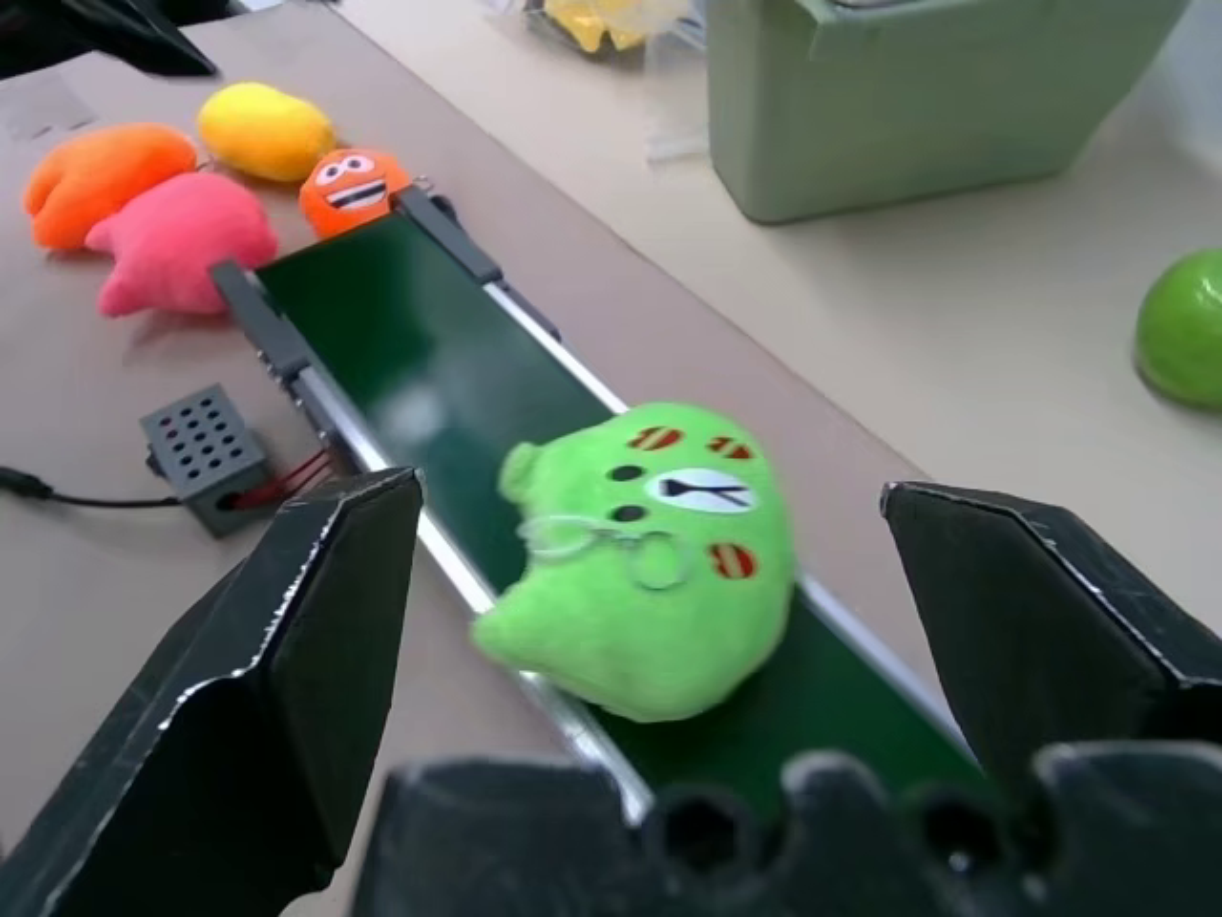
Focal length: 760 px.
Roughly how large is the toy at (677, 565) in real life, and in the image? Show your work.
Real size ≈ 8.3 cm
Edge pixels: (526, 539), (791, 586)
Size in the image = √((791 - 526)² + (586 - 539)²) = 269 px
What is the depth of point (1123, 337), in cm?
39.9
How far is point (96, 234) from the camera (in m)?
0.415
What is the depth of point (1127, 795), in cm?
4.8
